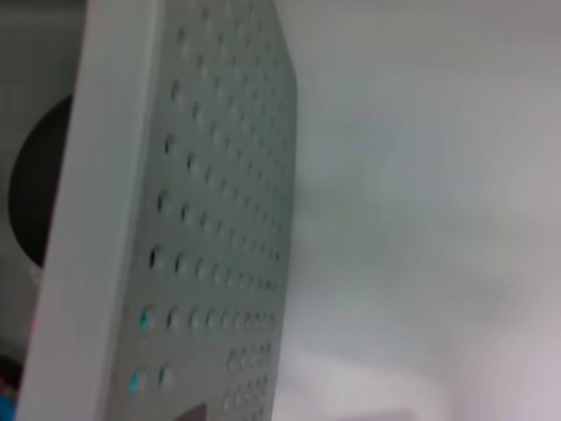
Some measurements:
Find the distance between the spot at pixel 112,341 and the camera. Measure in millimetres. 66
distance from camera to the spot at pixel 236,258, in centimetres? 13.7
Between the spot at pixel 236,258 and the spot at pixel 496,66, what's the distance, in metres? 0.143
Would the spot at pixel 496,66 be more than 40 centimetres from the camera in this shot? No.
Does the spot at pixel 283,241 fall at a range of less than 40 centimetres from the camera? Yes.
